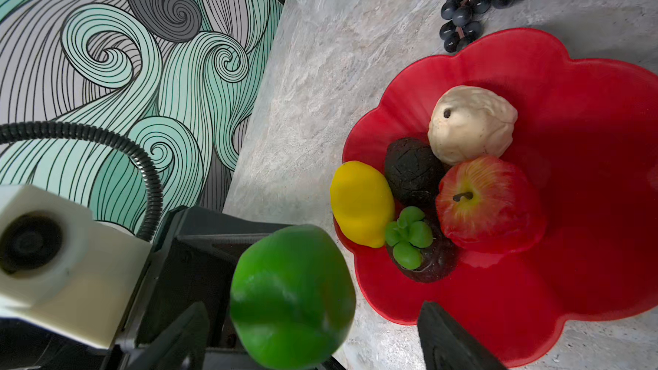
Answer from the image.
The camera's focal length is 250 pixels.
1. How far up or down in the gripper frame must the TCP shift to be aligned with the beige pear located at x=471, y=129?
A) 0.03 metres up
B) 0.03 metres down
A) 0.03 metres up
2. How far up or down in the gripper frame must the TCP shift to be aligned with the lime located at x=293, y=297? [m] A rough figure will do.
0.02 metres up
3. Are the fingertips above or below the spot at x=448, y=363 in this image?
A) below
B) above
B) above
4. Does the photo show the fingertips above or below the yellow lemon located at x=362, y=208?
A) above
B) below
B) below
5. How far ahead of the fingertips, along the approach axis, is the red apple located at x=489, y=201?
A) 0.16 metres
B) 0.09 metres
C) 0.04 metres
B) 0.09 metres
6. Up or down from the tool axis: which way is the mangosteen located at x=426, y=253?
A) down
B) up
A) down
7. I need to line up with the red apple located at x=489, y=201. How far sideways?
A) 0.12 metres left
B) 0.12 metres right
B) 0.12 metres right
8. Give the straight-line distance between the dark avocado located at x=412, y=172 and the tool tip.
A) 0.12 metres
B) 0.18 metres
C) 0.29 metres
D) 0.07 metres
B) 0.18 metres
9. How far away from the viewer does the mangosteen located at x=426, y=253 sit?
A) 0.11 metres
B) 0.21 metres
B) 0.21 metres
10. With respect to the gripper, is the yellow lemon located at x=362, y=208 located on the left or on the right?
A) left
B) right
B) right
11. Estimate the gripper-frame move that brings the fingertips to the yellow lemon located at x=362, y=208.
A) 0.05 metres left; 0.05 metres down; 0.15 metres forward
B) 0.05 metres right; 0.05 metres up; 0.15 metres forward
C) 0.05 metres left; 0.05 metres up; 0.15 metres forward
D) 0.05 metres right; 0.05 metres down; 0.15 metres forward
D) 0.05 metres right; 0.05 metres down; 0.15 metres forward
